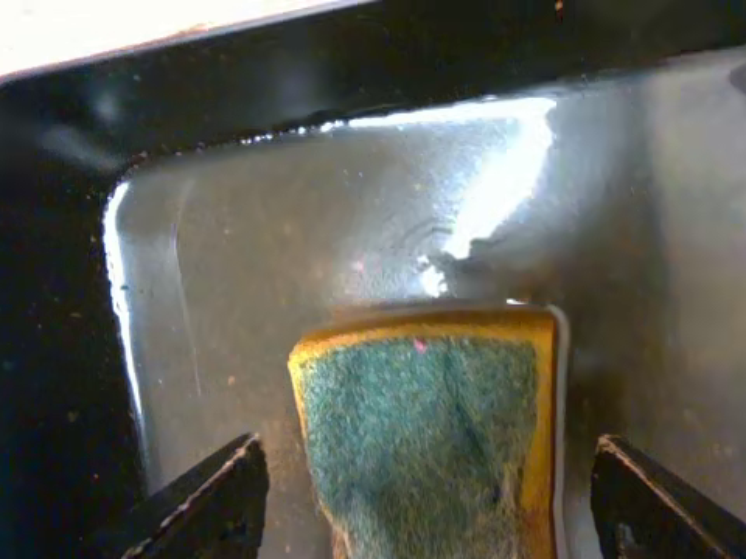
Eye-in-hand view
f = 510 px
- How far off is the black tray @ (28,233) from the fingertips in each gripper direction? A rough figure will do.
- 9 cm to the left, 4 cm up and 3 cm forward in the gripper frame.
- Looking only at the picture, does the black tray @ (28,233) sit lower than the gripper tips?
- No.
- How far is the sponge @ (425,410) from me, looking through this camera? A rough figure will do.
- About 9 cm.
